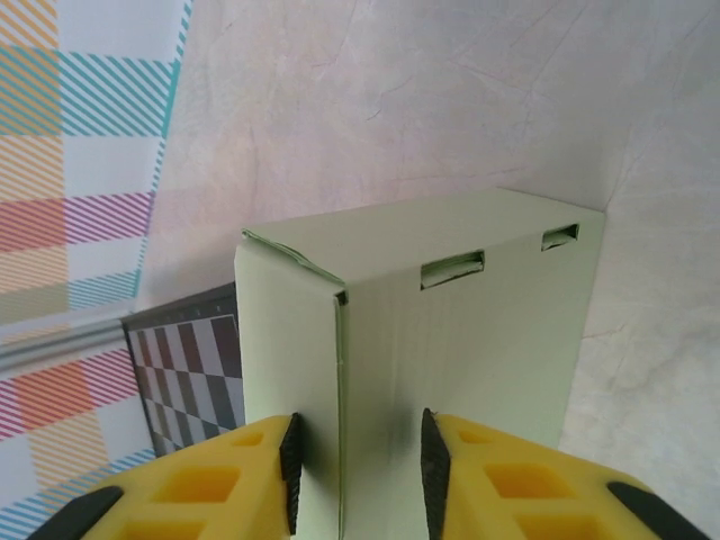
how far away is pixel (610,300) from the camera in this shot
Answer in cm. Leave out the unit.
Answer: 13.7
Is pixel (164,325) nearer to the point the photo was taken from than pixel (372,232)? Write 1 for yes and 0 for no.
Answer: 0
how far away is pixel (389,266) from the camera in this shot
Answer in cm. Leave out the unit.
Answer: 7.8
